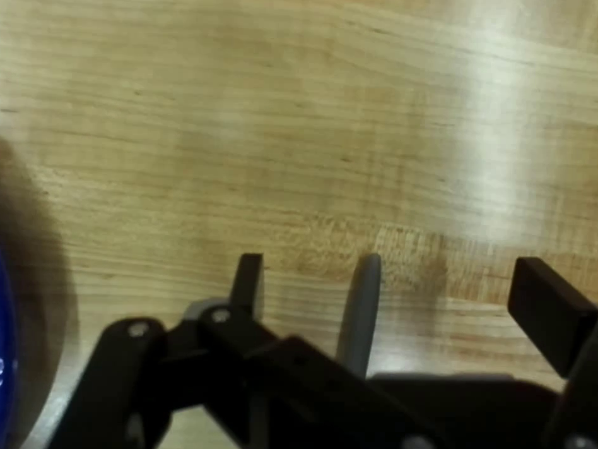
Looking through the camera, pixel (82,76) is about 6.7 inches away.
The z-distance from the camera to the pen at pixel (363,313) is 7.3 inches.
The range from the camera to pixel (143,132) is 6.8 inches.
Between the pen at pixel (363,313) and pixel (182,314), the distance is 2.8 inches.
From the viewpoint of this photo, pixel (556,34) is 7.1 inches away.
